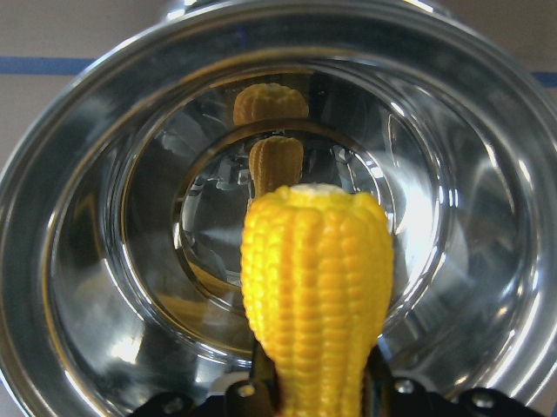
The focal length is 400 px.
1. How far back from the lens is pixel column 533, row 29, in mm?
255 millimeters
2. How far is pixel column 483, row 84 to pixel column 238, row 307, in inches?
7.1 inches
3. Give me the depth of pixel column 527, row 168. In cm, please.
16.6 centimeters
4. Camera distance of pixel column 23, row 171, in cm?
13.0 centimeters
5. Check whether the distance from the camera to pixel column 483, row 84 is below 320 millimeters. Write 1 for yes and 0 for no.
1
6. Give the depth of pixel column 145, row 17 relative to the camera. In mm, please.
234 millimeters
